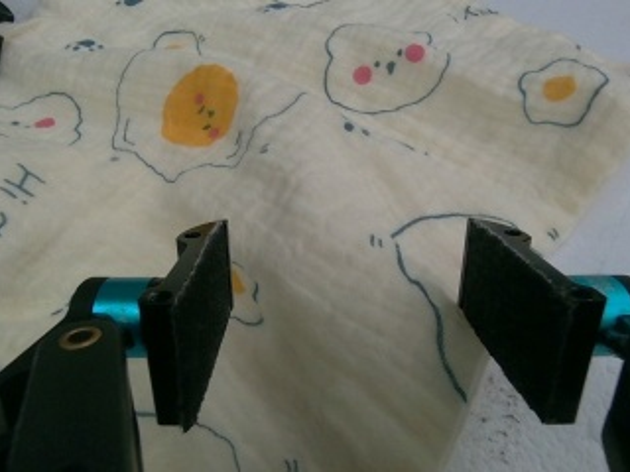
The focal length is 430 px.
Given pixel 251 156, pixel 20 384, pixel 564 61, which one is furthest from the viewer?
pixel 564 61

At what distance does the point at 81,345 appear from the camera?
6.3cm

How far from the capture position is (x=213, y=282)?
90mm

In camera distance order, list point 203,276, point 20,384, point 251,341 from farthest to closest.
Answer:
point 251,341
point 203,276
point 20,384

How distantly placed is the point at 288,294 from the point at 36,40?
0.640ft

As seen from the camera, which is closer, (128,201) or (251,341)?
(251,341)

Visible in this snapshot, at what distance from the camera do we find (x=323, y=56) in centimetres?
18.3

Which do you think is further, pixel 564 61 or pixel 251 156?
pixel 564 61

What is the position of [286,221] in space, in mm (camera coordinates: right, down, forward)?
(-8, -4, 125)

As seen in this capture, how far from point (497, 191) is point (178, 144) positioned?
4.78 inches

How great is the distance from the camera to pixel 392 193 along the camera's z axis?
0.140 metres

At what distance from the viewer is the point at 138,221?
0.151 metres

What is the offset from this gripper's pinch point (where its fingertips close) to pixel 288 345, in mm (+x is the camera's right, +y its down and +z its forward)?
(-12, 21, -5)

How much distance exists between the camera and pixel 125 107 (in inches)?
7.07

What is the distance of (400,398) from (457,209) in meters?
0.071

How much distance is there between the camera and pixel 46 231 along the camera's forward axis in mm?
137

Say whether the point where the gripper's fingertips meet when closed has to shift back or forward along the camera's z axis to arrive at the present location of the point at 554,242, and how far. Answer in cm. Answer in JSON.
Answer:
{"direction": "forward", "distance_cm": 2.8}

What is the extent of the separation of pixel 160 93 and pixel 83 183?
0.161ft

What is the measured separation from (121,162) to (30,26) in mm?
114

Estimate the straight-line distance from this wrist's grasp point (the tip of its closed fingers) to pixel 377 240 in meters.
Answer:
0.014

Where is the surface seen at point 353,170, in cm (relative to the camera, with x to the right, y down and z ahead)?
(1.3, -2.2, 14.2)

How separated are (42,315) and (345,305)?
87 millimetres

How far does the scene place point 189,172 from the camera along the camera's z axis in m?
0.158

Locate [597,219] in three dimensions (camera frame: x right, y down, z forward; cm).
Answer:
(9.9, -0.6, 15.2)

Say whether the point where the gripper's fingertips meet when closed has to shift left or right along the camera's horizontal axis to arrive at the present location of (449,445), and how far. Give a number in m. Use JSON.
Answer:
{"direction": "right", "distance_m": 0.025}

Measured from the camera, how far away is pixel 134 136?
0.174 m

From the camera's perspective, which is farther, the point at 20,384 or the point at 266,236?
the point at 266,236
